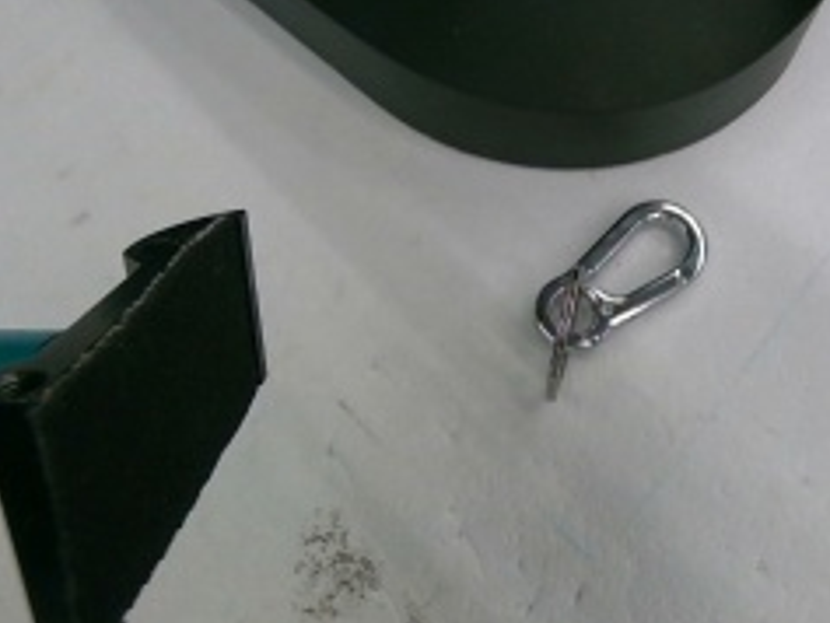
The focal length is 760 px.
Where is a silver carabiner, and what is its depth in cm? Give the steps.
Position in the image: (572, 327)
Opposite edges: (548, 338), (694, 218)
Size in the image = √((694 - 548)² + (338 - 218)²) = 189 px
Physical size ≈ 4.7 cm
Depth = focal length × physical size / size in the image = 760 × 4.7 / 189 = 18.9 cm
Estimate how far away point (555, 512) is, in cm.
16.3
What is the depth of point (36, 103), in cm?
20.4
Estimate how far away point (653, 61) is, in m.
0.210
